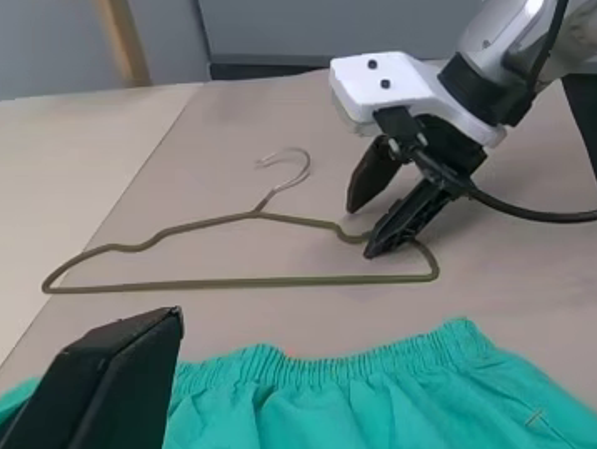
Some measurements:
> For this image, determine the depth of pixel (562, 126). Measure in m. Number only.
0.541
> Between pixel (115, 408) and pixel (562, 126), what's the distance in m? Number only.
0.535
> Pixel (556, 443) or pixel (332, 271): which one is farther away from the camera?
pixel (332, 271)
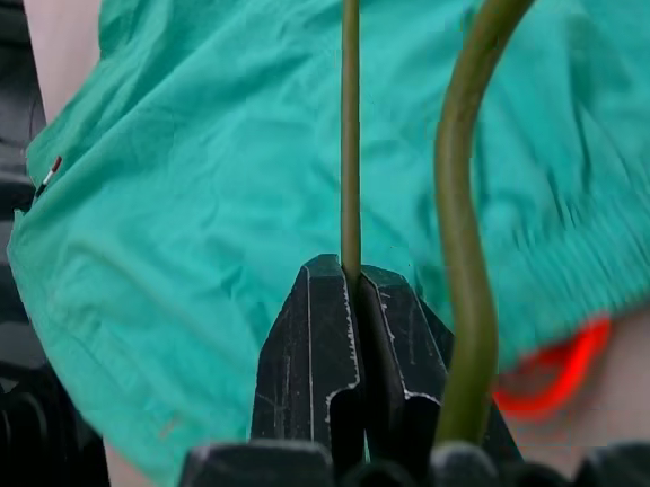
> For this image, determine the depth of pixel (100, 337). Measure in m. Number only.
0.230
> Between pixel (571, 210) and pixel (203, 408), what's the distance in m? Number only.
0.151
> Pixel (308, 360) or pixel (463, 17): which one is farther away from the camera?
pixel (463, 17)
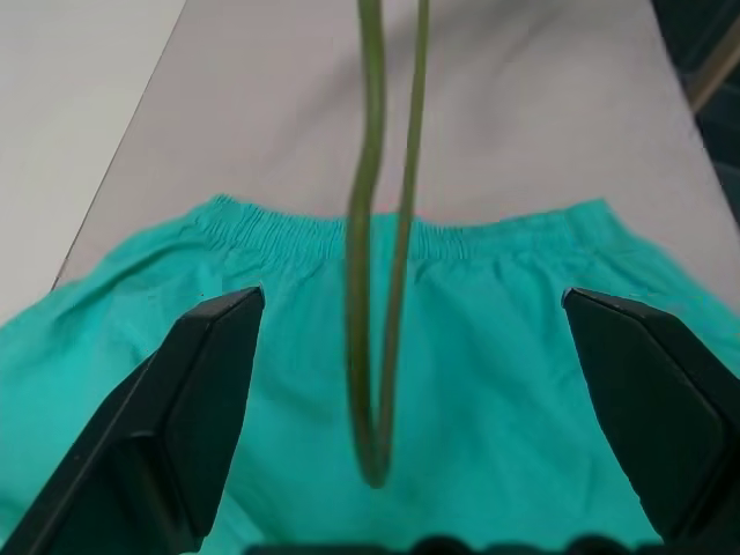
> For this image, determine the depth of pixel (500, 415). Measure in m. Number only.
0.195
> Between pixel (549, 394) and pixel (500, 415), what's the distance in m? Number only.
0.025
